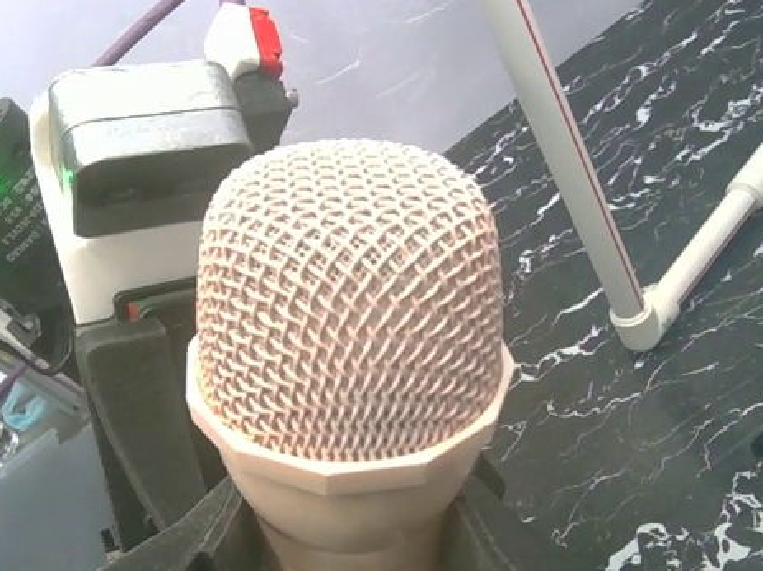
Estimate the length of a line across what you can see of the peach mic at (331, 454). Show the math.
Real span ≈ 3.8 cm
Edge pixels: (214, 442), (469, 470)
Apparent span = sqrt((469 - 214)^2 + (470 - 442)^2) = 257 px
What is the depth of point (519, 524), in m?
0.102
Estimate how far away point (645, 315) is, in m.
0.562
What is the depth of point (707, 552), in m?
0.487
